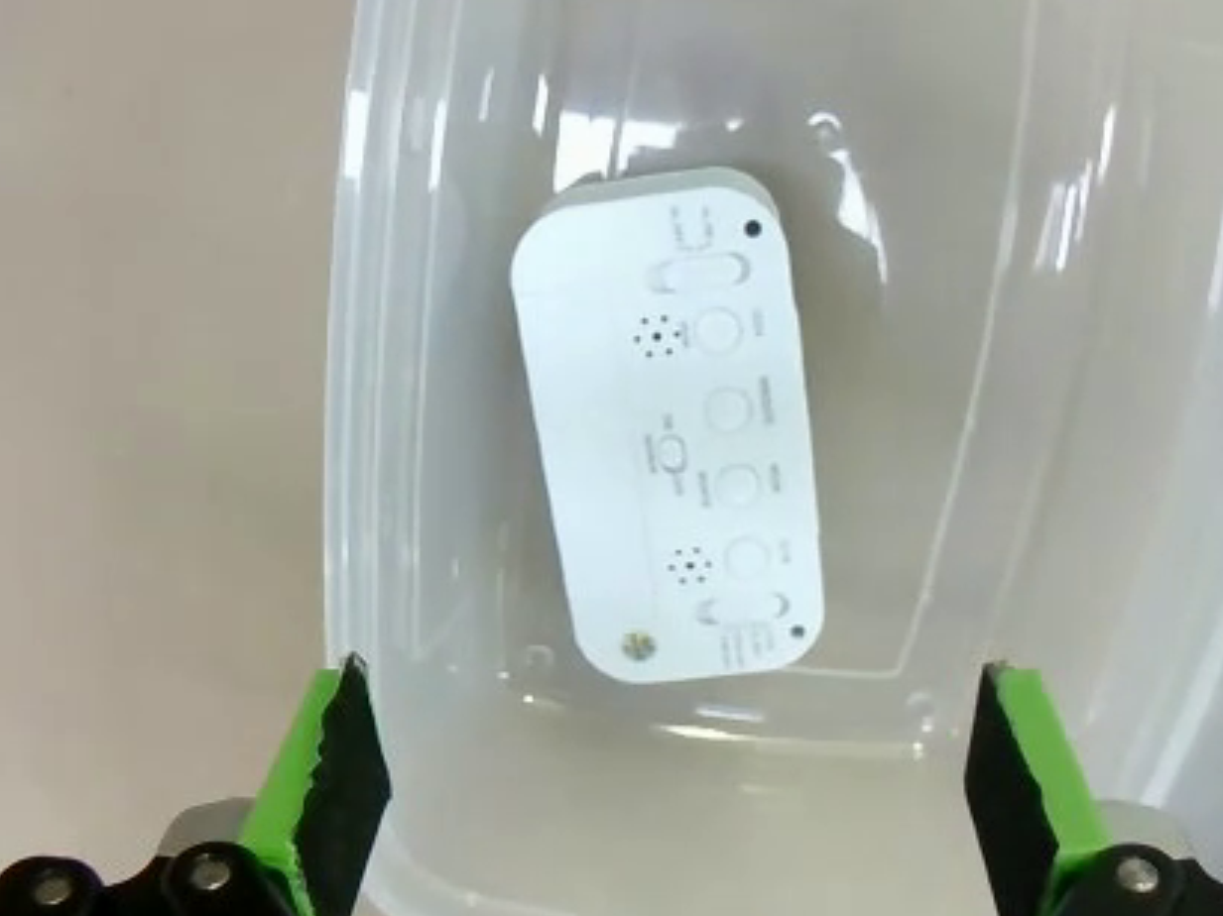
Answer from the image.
Q: How much is the width of the bare clock? Use mm.
A: 72 mm
Q: Please tell me how long the bare clock is. Use mm.
A: 139 mm
Q: Which is nearer to the camera, would you say: the tub or the bare clock?
A: the tub
